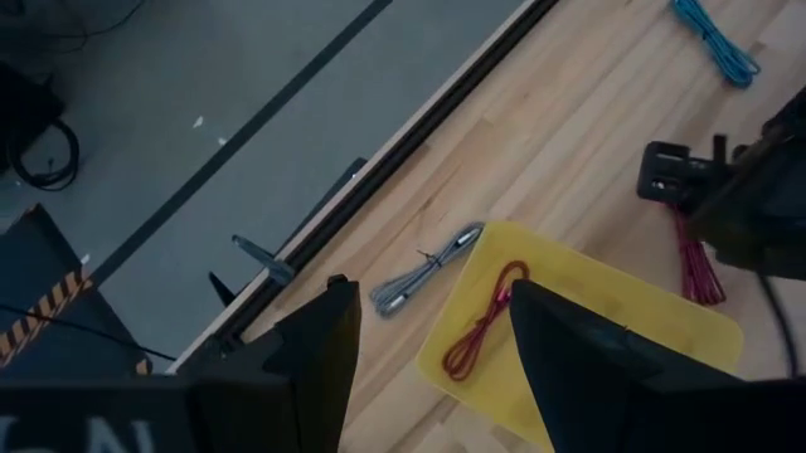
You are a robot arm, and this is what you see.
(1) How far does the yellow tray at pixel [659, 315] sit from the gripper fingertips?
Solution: 43.2 cm.
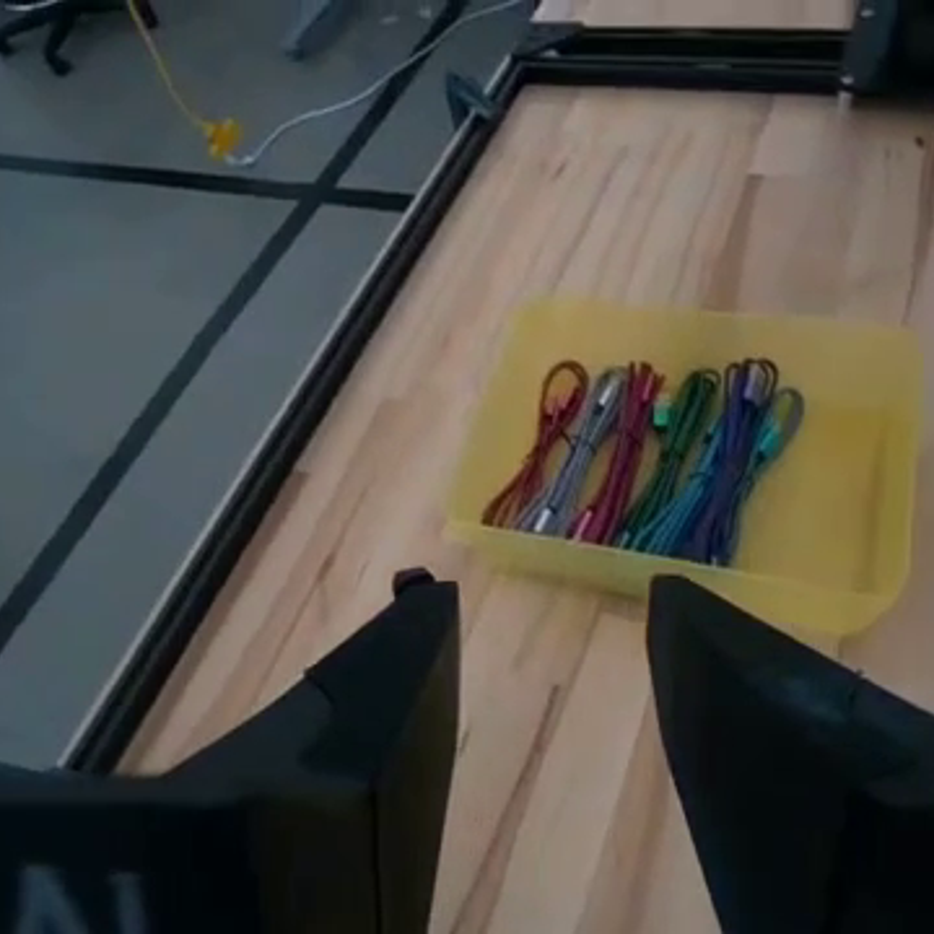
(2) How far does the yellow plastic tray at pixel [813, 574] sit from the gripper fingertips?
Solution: 43.4 cm.
